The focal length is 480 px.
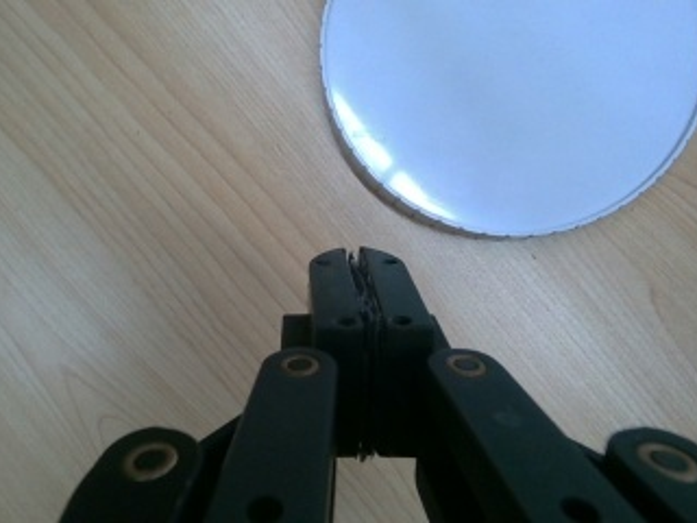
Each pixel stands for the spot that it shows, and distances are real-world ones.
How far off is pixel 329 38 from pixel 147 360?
17.4 cm

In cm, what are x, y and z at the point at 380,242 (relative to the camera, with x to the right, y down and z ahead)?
(1.4, -0.9, 22.4)

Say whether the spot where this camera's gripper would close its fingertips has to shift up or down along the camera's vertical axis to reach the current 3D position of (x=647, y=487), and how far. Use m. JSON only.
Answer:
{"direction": "down", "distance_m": 0.017}

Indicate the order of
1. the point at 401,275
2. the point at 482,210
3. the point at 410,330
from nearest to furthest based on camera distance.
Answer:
the point at 410,330, the point at 401,275, the point at 482,210

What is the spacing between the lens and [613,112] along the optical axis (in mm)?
217

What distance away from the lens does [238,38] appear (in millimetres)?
225

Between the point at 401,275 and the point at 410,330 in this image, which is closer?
the point at 410,330

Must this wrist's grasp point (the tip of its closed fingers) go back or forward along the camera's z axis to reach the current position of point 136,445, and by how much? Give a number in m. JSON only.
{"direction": "back", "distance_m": 0.058}

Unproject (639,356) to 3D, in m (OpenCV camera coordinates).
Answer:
(0.131, 0.043, 0.224)

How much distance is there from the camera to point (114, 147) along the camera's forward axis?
224 millimetres

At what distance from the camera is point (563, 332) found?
0.734 ft

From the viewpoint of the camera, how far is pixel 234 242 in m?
0.223

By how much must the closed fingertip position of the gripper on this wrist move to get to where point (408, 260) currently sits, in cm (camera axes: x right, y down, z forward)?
(2.7, -0.7, 11.1)

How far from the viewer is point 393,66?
8.46 inches

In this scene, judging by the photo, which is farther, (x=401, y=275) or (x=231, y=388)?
(x=231, y=388)

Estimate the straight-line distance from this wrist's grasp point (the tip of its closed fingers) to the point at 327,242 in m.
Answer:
0.113

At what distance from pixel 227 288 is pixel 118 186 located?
7.4cm

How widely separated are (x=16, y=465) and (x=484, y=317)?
0.783ft

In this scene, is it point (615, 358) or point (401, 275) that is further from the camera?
point (615, 358)

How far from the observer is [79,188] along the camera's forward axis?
22.3 cm

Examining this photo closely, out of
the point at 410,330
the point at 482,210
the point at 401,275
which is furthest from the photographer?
the point at 482,210

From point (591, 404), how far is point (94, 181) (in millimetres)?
257

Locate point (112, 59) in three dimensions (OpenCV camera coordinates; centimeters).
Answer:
(-11.7, -10.0, 22.5)

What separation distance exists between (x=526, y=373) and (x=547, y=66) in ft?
0.456

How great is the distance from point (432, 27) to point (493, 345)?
0.484 feet

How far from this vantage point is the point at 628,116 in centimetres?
21.6

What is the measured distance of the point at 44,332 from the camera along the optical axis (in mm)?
222
